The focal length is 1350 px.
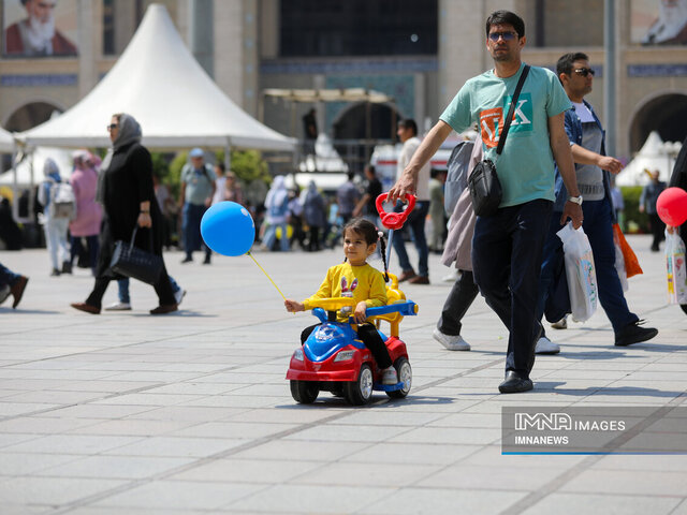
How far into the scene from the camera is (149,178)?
11547 millimetres

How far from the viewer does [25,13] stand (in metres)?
52.0

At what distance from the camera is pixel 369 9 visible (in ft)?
194

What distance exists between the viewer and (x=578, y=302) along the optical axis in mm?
8461

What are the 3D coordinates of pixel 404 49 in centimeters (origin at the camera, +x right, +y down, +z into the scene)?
(264, -906, 5878)

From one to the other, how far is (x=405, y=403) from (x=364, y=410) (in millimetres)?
264

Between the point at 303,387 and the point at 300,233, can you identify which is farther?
the point at 300,233

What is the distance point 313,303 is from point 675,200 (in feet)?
13.5

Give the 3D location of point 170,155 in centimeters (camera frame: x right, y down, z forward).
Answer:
(-662, -392, 5150)

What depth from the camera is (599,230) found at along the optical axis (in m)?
8.90

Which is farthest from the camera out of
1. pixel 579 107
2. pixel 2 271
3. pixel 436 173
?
pixel 436 173

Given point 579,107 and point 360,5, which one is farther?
point 360,5

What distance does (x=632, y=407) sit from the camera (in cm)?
601

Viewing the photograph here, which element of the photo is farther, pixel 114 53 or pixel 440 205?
pixel 114 53

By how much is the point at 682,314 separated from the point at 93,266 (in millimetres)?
8344

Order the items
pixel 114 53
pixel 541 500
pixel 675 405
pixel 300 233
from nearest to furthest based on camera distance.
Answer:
pixel 541 500, pixel 675 405, pixel 300 233, pixel 114 53

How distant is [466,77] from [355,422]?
141ft

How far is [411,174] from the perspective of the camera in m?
6.48

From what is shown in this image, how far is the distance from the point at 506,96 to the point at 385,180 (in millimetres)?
28077

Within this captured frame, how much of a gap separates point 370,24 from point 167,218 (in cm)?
3354

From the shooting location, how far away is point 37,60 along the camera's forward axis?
52.2m

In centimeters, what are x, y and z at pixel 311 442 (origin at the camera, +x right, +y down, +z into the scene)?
(-12, 72, 524)

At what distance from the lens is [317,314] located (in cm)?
621
